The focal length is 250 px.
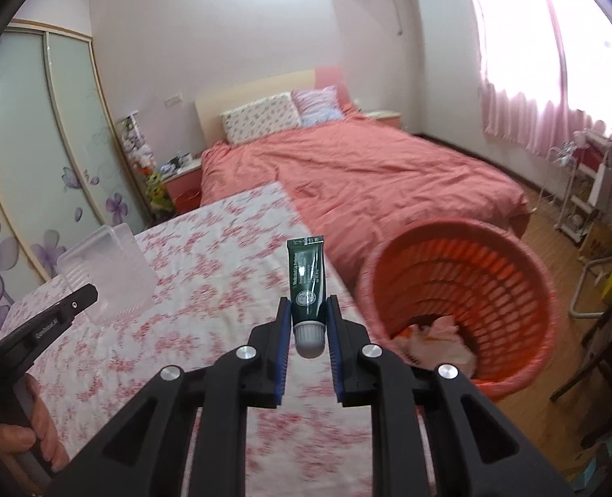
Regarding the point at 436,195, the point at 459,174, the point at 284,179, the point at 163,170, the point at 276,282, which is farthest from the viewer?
the point at 163,170

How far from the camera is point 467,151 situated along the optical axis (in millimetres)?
2243

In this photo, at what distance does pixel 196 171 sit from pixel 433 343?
214.3 centimetres

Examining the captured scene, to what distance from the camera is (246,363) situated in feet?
0.231

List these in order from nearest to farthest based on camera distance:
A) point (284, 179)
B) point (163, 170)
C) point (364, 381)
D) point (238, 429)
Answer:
point (238, 429) < point (364, 381) < point (284, 179) < point (163, 170)

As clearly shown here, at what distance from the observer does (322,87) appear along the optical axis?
6.950ft

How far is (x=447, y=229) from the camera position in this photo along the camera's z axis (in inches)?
13.79

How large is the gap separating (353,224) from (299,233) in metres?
0.437

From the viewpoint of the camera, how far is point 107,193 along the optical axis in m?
1.553

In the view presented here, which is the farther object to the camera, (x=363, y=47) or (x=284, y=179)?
(x=363, y=47)

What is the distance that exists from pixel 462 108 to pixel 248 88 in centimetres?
226.4

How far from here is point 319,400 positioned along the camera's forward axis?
188 mm

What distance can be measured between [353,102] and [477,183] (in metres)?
2.014

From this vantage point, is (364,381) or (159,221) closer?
(364,381)

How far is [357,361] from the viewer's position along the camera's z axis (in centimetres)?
7.5

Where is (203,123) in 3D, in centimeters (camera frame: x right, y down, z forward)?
(-96.5, -116.7, 198.5)

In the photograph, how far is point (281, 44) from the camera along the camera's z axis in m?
1.834

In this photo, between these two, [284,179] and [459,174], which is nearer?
[459,174]

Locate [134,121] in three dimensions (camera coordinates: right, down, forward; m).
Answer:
(-1.586, -1.162, 1.678)

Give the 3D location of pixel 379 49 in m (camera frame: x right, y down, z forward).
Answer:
(0.834, -2.265, 2.077)

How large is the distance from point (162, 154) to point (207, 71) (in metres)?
0.937

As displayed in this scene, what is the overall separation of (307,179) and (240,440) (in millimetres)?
1194

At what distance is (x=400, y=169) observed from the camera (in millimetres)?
1098
